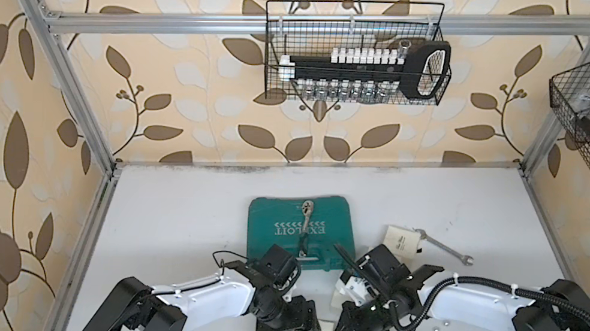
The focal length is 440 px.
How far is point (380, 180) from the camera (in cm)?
122.4
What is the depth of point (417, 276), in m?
0.69
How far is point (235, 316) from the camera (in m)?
0.65
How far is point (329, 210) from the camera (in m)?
1.06
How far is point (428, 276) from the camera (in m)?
0.68
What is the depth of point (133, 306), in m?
0.50
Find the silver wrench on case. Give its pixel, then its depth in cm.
(307, 207), 104.7 cm
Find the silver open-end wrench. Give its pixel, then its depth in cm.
(467, 259), 102.9 cm
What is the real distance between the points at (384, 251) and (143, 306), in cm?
41.7
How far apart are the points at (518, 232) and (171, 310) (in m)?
0.91
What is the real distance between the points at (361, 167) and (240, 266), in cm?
62.6
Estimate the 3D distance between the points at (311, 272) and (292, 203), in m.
0.18
